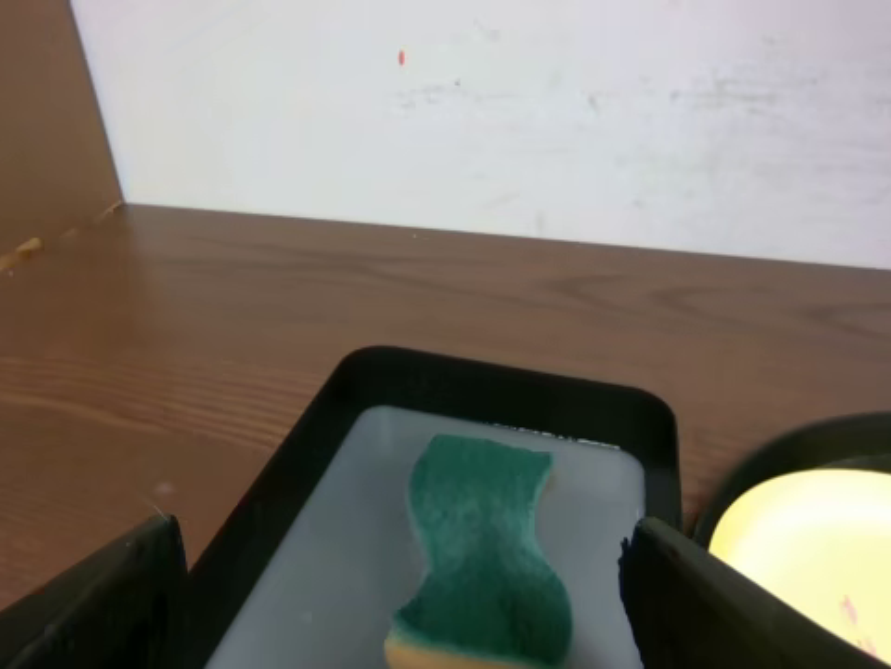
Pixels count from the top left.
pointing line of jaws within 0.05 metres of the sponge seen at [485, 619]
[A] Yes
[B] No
[B]
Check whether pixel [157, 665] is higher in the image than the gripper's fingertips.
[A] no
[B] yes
[A]
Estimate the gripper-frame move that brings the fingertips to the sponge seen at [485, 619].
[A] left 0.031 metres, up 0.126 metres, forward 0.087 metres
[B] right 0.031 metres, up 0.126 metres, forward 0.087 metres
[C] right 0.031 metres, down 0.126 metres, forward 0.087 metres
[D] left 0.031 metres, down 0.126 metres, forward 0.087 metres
[C]
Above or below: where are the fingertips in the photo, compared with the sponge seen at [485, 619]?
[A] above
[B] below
[A]
